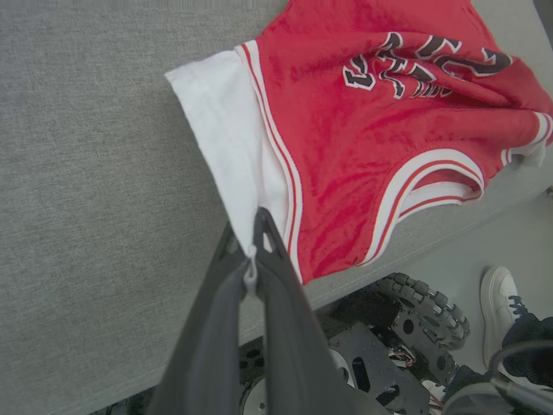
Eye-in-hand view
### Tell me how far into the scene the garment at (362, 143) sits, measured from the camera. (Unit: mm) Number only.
233

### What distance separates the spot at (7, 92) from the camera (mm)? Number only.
123

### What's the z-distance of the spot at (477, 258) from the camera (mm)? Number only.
904

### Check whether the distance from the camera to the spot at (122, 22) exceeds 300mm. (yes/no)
no

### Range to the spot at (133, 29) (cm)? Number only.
15.3

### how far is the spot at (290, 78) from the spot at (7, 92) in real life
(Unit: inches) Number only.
6.6

